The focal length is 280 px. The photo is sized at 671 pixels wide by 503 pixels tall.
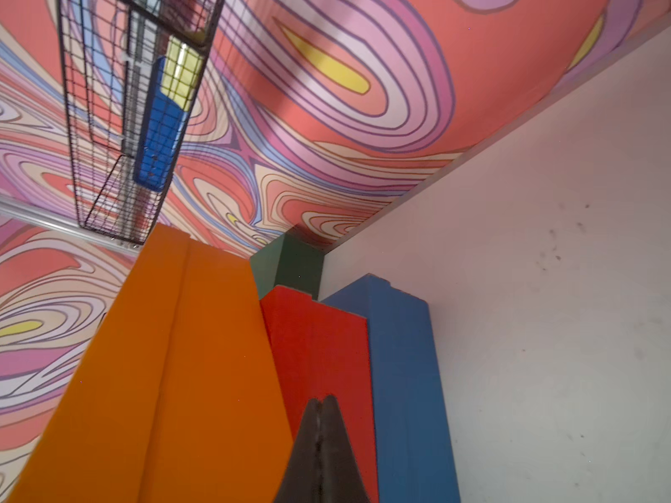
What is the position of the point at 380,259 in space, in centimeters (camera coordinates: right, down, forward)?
(8.2, 1.4, 53.6)

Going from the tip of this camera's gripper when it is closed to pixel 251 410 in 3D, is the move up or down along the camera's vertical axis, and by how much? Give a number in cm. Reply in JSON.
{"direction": "down", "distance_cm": 5.1}

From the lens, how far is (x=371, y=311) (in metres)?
0.337

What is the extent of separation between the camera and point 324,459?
0.068m

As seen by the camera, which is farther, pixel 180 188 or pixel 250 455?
pixel 180 188

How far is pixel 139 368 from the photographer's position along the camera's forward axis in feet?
0.553

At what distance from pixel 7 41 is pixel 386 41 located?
0.541m

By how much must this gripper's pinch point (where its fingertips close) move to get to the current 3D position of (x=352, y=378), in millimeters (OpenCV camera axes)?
(19, 67, 186)

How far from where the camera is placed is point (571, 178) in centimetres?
32.0

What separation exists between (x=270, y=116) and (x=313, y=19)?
152mm

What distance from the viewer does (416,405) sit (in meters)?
0.315

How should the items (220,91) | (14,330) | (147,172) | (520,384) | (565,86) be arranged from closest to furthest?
(520,384)
(147,172)
(565,86)
(220,91)
(14,330)

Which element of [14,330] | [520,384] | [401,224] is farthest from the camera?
[14,330]

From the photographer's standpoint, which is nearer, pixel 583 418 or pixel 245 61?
pixel 583 418

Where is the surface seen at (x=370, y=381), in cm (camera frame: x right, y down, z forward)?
(3.6, 12.6, 29.4)

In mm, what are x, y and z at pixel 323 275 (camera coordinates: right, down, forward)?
(-33, 54, 690)

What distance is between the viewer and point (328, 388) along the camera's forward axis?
0.260 meters

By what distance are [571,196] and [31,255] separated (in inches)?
43.22

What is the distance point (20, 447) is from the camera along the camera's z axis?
1.896ft

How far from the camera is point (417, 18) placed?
333 mm

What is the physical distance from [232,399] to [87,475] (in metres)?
0.079

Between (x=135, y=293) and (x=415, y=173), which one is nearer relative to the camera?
(x=135, y=293)

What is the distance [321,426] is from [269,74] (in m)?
0.441

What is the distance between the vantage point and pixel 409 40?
0.353 metres

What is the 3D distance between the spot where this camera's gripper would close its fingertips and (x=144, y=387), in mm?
131

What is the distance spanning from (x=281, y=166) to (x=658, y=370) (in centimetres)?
53.1

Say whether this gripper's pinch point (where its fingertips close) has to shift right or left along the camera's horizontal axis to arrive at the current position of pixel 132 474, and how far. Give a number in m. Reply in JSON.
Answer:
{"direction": "left", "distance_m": 0.094}
